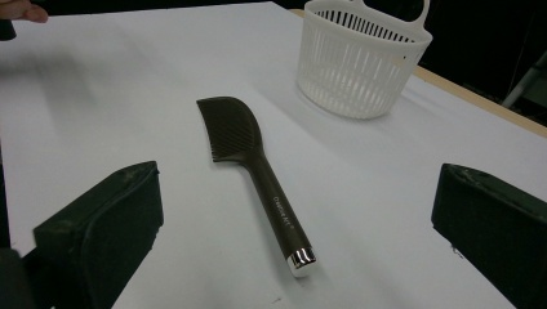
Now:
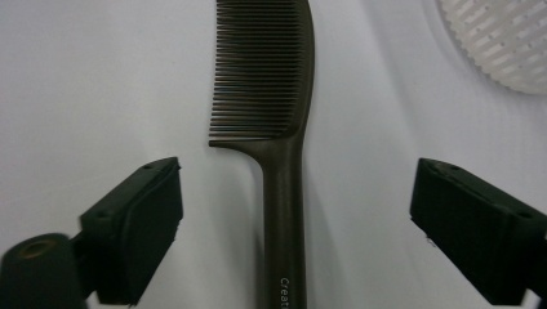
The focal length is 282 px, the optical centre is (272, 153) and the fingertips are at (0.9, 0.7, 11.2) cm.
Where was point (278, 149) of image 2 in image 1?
[251, 153]
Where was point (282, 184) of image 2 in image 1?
[259, 165]
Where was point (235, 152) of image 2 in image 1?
[227, 163]
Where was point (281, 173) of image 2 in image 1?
[258, 163]
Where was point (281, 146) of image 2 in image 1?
[252, 150]
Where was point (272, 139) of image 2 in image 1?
[246, 149]
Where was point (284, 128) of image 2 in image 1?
[251, 144]
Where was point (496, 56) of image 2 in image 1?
[339, 104]
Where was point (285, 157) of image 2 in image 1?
[257, 156]
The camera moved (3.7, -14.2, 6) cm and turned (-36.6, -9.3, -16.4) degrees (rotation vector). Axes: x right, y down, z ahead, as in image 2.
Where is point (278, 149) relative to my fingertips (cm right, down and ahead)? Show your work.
Same point in image 1: (251, 153)
Lens distortion: small
Corrected for the turn = (251, 153) rotated by (36.6, 9.3, 16.4) degrees = (331, -55)
Shift in y = -55 - 149 = -204 px
Pixels from centre = -55 - 153 = -208 px
Depth = (focal length * move down - pixels from centre * move ahead) / shift = (282 * (-14.2) - (-208) * 6) / (-204) = (-4004.4 - (-1248)) / (-204) = -2756.4 / (-204) = 13.5 cm
Right of the camera = (x - centre x) * depth / focal length = (278 - 272) * 13.5 / 282 = 0.3 cm
Down from the camera = (y - centre y) * depth / focal length = (149 - 153) * 13.5 / 282 = -0.2 cm
From the fingertips = (right, down, depth) - fingertips = (0.3, -0.2, 13.5) - (0.9, 0.7, 11.2) = (-0.6, -0.9, 2.3) cm
Is that point where the fingertips would close? no
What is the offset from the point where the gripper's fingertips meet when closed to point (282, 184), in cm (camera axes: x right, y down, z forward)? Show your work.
Same point in image 1: (259, 165)
Lens distortion: small
Corrected for the turn = (259, 165) rotated by (36.6, 9.3, 16.4) degrees = (335, -34)
Shift in y = -34 - 184 = -218 px
Pixels from centre = -34 - 153 = -187 px
Depth = (focal length * move down - pixels from centre * move ahead) / shift = (282 * (-14.2) - (-187) * 6) / (-218) = (-4004.4 - (-1122)) / (-218) = -2882.4 / (-218) = 13.2 cm
Right of the camera = (x - centre x) * depth / focal length = (282 - 272) * 13.2 / 282 = 0.5 cm
Down from the camera = (y - centre y) * depth / focal length = (184 - 153) * 13.2 / 282 = 1.5 cm
From the fingertips = (right, down, depth) - fingertips = (0.5, 1.5, 13.2) - (0.9, 0.7, 11.2) = (-0.4, 0.8, 2.0) cm
Is that point where the fingertips would close? no
